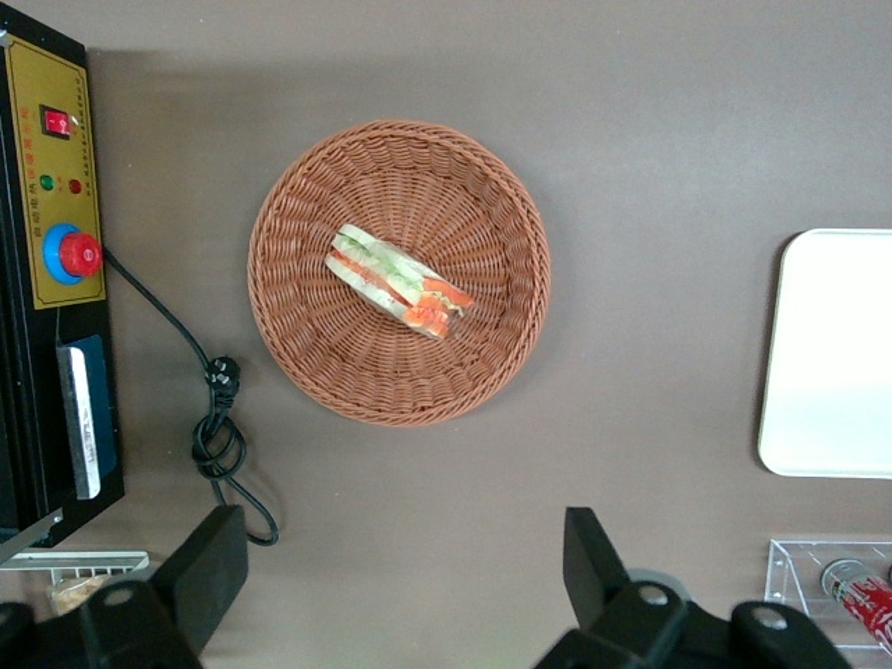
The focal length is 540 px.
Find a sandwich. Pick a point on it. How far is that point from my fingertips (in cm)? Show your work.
Where the fingertips would meet: at (409, 515), depth ≈ 16.3 cm
Sandwich: at (399, 280), depth ≈ 45.8 cm
Forward = object depth − fingertip depth = 45.8 − 16.3 = 29.5 cm
Right of the fingertips ≈ -3.1 cm
Down from the fingertips ≈ -10.4 cm
Distance = √(forward² + right² + down²) = √(29.5² + (-3.1)² + (-10.4)²) = 31.4 cm
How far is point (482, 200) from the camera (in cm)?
53.7
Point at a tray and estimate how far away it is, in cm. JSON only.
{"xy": [832, 356], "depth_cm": 56.8}
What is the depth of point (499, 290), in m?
0.557
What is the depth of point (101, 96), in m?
0.553
